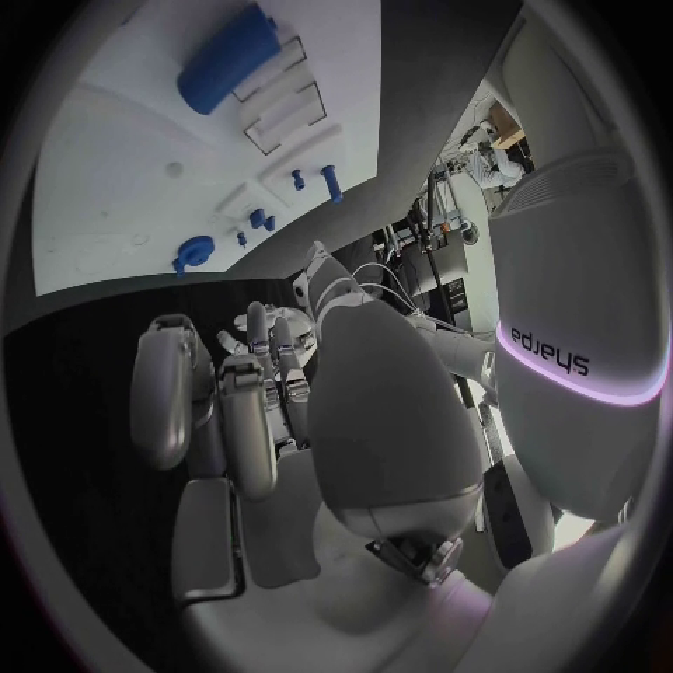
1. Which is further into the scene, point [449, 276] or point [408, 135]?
point [449, 276]
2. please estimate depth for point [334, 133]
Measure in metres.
0.17
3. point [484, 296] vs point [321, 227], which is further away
point [484, 296]
